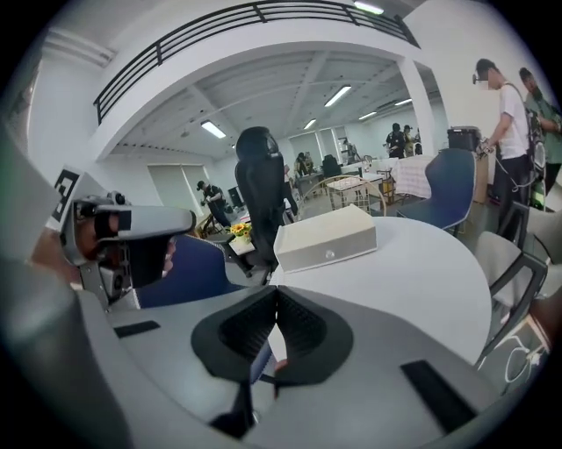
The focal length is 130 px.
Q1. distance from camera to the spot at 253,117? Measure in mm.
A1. Maybe 3104mm.

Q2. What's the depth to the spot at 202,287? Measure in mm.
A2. Estimated at 518mm.

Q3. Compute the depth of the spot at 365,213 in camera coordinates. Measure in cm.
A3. It's roughly 30.2cm from the lens.

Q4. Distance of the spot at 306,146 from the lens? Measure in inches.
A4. The spot at 306,146 sits about 190.3in away.

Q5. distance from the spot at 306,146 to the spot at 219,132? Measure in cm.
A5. Looks like 343.3cm.

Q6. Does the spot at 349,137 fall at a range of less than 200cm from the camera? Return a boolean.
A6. false

